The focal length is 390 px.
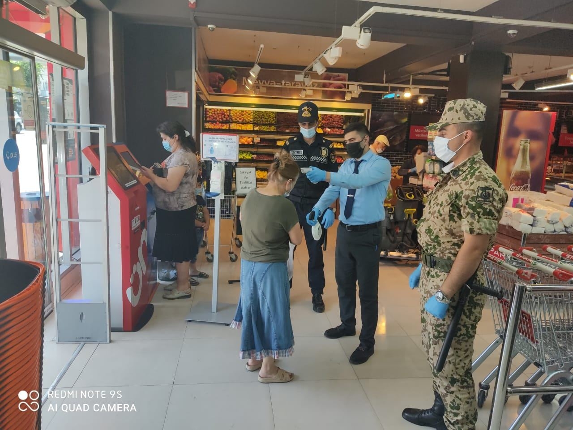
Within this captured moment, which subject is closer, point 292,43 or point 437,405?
point 437,405

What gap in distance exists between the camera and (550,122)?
554cm

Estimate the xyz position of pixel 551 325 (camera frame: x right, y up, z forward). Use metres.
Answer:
(1.28, -0.54, 1.88)

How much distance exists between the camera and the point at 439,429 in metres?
2.25

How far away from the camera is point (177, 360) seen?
2873mm

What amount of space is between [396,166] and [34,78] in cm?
925

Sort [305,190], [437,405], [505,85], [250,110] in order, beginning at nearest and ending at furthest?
[437,405]
[305,190]
[250,110]
[505,85]

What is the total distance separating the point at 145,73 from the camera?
16.6 ft

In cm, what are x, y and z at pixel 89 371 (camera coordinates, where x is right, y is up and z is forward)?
(-136, -108, 269)

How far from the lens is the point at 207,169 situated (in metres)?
4.48

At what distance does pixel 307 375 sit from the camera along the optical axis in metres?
2.77

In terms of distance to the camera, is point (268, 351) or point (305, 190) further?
point (305, 190)

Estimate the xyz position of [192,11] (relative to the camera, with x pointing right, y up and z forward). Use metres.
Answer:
(-1.13, 2.44, 4.68)

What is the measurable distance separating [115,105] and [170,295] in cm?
237

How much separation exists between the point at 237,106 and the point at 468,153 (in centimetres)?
824

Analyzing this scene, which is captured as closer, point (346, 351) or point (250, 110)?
point (346, 351)

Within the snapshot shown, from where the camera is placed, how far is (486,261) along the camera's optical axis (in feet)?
7.23

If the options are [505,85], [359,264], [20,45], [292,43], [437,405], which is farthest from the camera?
[505,85]

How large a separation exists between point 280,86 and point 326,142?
564 cm

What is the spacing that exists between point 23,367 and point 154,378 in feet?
5.42

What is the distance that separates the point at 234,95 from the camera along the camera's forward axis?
9.45 meters

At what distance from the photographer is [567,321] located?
1978mm

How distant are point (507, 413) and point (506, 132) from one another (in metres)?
4.35
